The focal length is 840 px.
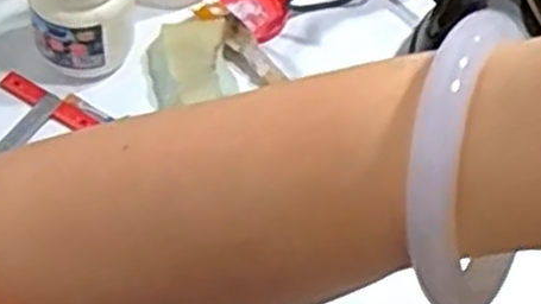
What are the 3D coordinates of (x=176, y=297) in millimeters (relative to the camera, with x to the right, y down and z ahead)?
(-31, 49, 279)

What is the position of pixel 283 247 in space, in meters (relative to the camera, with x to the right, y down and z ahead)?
(0.004, 0.028, 0.250)

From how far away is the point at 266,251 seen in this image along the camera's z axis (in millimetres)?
252

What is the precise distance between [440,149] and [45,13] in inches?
17.58

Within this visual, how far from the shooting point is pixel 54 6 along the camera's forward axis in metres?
0.597

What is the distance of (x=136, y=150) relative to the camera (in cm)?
28.7

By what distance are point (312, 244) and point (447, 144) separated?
5.2 centimetres

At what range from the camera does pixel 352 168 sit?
0.757 ft

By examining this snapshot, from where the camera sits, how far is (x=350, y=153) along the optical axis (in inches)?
9.11

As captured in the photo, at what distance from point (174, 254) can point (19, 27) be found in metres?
0.465

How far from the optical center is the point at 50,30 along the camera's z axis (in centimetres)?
61.0

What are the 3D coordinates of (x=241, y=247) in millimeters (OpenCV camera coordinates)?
(-9, 29, 253)

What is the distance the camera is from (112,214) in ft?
0.930

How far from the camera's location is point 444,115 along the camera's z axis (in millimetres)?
216

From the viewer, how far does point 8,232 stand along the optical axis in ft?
1.008
